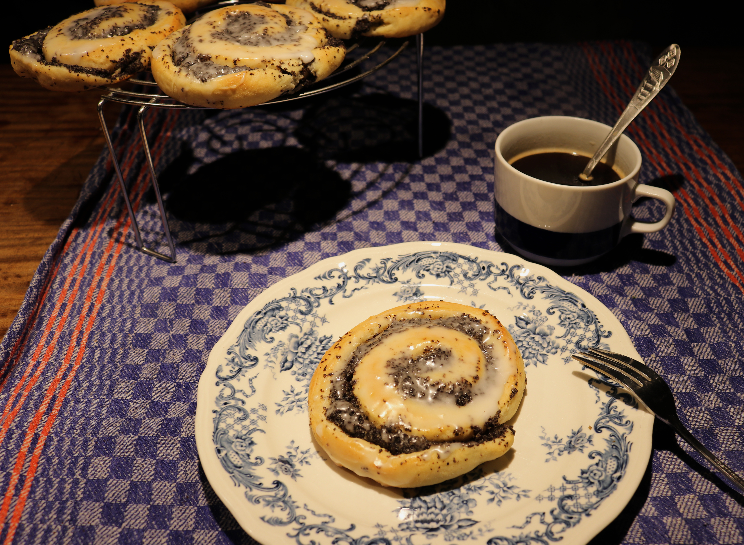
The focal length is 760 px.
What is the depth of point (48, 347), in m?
0.421
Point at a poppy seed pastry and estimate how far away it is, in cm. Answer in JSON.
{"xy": [418, 393], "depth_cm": 34.1}
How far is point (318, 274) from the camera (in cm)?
42.2
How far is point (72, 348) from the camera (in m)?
0.420
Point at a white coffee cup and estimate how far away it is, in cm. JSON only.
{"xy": [568, 207], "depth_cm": 41.5}
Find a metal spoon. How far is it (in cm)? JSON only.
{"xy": [638, 102], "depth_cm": 44.3}
